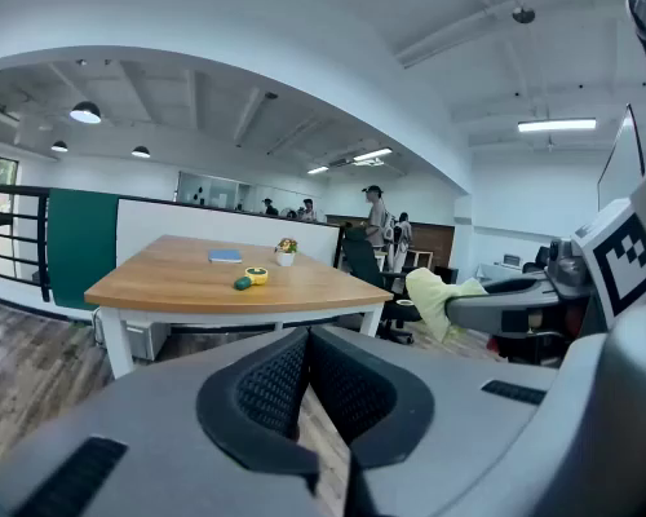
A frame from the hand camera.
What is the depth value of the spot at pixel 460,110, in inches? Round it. 106 in
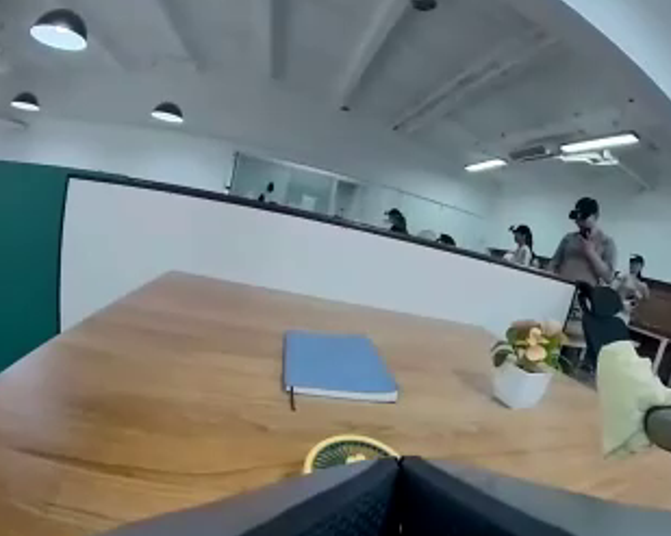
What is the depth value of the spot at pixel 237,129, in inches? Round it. 208 in
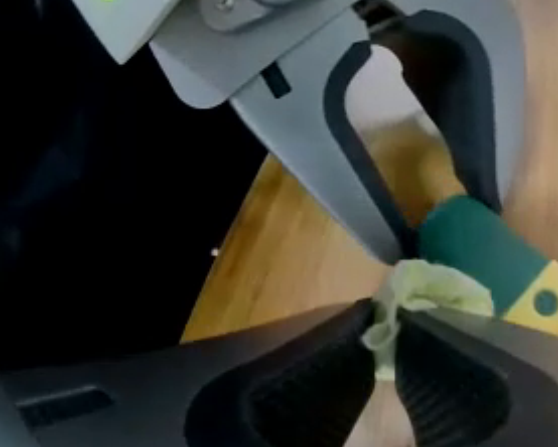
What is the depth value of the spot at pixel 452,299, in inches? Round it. 4 in
